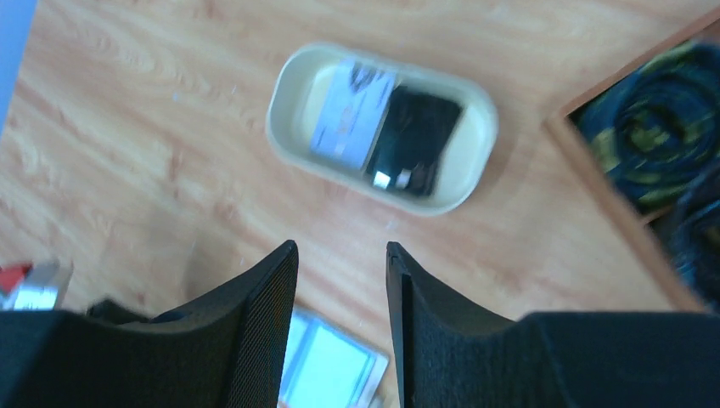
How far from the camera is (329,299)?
0.36m

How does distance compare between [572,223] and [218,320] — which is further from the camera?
[572,223]

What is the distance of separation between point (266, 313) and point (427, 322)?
4.5 centimetres

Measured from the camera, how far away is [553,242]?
0.944 ft

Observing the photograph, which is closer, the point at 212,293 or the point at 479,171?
the point at 212,293

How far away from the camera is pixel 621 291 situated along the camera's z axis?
272 mm

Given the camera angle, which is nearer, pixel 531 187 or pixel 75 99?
pixel 531 187

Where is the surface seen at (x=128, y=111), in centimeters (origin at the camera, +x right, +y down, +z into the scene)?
(-28.1, -11.1, 44.7)

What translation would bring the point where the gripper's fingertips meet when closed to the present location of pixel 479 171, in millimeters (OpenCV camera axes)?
(101, -43, 133)

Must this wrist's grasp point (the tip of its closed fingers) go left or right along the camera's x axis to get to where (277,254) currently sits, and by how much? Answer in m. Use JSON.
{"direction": "left", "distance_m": 0.021}

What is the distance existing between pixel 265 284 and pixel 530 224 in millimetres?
257

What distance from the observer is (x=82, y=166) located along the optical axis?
479mm

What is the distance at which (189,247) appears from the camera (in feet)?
1.37

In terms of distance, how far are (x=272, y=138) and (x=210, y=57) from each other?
0.492 feet

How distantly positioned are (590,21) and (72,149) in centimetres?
60.2

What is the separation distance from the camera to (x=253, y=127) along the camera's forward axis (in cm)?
38.3

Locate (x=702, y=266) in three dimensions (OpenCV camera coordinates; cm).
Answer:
(19.5, 3.6, 20.4)

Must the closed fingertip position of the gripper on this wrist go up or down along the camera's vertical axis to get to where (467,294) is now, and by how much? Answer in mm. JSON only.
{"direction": "down", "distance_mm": 60}

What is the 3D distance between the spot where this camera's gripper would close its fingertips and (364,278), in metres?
0.20

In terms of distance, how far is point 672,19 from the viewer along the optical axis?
0.844 ft

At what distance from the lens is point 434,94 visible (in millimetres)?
305

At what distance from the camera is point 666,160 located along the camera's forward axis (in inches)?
8.45

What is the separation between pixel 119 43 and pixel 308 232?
0.35 m

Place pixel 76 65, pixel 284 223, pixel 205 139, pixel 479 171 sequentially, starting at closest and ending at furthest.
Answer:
1. pixel 479 171
2. pixel 284 223
3. pixel 205 139
4. pixel 76 65

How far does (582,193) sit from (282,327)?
10.29 inches

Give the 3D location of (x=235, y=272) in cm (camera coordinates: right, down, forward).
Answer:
(-13.2, 7.7, 39.7)

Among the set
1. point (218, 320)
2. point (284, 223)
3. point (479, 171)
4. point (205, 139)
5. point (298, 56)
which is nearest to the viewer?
point (218, 320)
